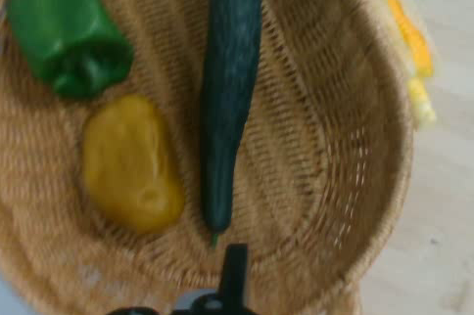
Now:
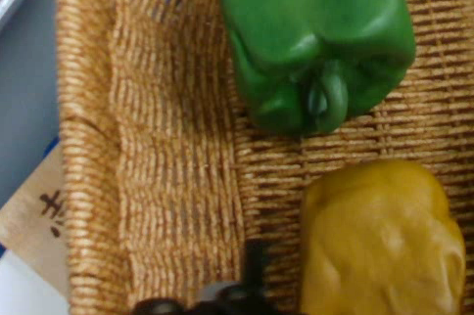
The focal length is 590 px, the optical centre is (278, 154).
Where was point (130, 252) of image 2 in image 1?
out of view
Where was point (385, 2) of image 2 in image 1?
[93, 18]
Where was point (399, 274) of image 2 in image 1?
[125, 146]
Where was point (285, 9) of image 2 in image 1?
[44, 32]
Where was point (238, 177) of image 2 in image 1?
[60, 129]
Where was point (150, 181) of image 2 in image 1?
[4, 137]
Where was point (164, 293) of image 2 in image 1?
[21, 190]
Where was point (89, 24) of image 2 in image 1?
out of view
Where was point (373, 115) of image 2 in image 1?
[131, 78]
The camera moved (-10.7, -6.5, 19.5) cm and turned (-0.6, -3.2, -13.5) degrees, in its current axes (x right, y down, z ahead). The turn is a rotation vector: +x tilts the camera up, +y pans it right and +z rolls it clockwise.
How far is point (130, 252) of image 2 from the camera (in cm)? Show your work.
Same point in image 1: out of view, so can't triangulate
Estimated depth ≈ 19.0 cm
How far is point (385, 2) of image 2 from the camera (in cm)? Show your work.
Same point in image 1: (93, 18)
Lens distortion: small
Without the rotation = (93, 18) rotated by (0.6, 3.2, 13.5) degrees = (165, -22)
Disparity in x = 165 - 385 = -220 px
Pixels from centre = 165 - 278 = -113 px
Depth = (focal length * move right - pixels from centre * move ahead) / disparity = (590 * (-10.7) - (-113) * 19.5) / (-220) = (-6313 - (-2203.5)) / (-220) = -4109.5 / (-220) = 18.7 cm
